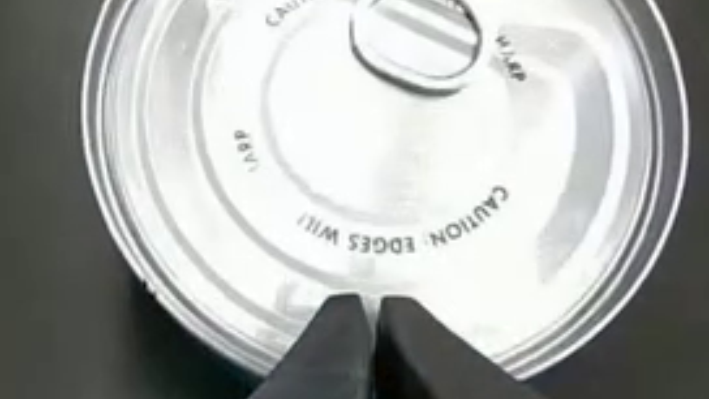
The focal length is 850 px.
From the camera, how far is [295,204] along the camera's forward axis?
0.108m

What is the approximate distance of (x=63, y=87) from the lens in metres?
0.146

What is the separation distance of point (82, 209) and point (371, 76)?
0.053 meters

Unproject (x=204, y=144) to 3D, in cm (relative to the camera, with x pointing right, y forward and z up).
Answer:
(-2.0, 11.1, 0.7)

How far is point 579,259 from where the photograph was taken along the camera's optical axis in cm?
11.1

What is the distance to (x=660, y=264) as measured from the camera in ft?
0.481

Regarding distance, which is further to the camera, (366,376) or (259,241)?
(259,241)

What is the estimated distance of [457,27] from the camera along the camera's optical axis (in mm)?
118

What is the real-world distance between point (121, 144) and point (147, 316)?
2.9 centimetres

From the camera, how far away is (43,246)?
0.129 meters

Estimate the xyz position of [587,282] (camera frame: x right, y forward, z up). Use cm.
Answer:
(3.0, 11.1, -1.1)

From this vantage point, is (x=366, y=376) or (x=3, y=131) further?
(x=3, y=131)

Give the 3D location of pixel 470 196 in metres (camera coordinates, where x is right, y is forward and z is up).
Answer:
(0.015, 0.112, 0.000)

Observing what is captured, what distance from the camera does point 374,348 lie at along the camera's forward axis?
0.094 meters

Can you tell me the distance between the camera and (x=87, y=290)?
0.126 meters

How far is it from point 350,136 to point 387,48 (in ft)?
0.045

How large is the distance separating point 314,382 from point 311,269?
2.6 cm

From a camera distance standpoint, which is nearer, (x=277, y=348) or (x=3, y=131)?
(x=277, y=348)

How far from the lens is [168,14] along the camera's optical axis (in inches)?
4.59

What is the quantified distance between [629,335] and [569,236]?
3.5 centimetres

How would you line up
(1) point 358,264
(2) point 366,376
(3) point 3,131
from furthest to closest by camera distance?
(3) point 3,131 → (1) point 358,264 → (2) point 366,376

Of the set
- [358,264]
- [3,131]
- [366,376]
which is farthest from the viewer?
[3,131]
